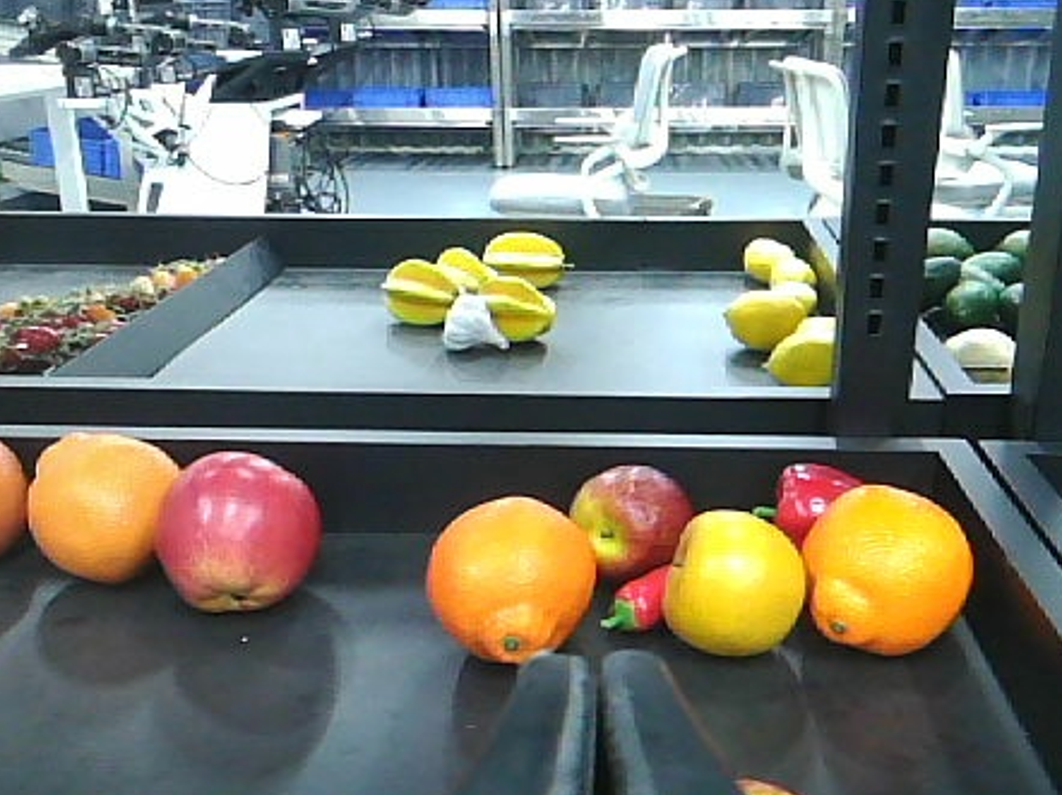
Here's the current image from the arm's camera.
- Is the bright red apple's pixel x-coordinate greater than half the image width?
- no
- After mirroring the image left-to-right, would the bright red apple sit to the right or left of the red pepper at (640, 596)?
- right
